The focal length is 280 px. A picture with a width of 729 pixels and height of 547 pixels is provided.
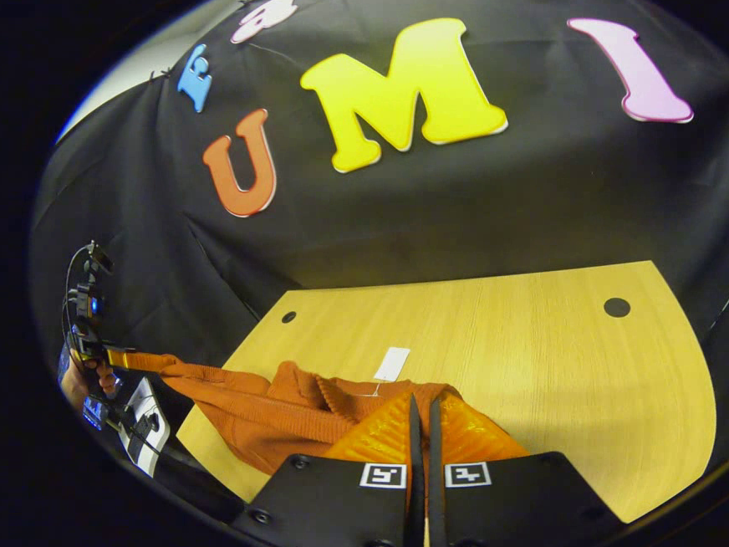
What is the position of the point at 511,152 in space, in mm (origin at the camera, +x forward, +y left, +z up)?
(369, -241, 242)

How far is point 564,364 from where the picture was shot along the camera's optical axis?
32.7 centimetres

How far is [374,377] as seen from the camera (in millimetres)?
489

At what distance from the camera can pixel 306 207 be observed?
61.1cm

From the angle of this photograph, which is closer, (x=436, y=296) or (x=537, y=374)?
(x=537, y=374)

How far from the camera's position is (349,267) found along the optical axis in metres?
0.72

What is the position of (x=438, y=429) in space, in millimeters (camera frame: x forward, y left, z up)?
(93, -27, -76)

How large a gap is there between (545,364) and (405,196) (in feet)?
1.44

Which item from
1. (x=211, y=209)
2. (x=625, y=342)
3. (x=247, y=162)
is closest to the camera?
(x=625, y=342)

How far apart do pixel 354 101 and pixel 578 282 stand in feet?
2.07

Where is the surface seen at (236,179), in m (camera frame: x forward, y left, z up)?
(0.626, 0.362, 0.278)

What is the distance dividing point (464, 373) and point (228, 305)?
916 millimetres

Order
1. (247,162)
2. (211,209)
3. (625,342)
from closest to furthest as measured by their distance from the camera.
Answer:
(625,342), (247,162), (211,209)

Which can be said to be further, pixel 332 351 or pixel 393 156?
pixel 332 351

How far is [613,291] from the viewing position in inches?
14.89

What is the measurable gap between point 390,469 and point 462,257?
1.834ft

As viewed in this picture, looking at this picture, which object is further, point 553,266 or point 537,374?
point 553,266

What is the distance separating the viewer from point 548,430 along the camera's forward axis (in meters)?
0.25

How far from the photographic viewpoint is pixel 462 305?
0.56 meters

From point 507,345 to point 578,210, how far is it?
1.095ft

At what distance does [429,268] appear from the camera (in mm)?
625

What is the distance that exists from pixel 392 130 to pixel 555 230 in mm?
394

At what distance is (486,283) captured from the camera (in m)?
0.59
